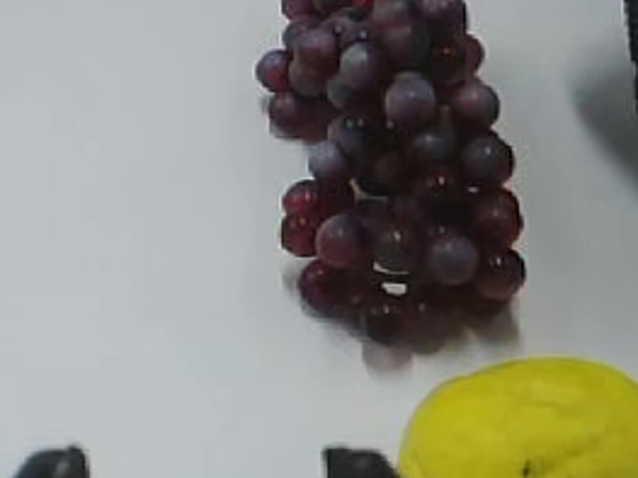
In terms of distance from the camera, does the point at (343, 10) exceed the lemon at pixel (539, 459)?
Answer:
yes
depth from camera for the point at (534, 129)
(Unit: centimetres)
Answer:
around 49.4 centimetres
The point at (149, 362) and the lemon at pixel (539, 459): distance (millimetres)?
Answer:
around 141 millimetres
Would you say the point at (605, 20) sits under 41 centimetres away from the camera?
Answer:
no
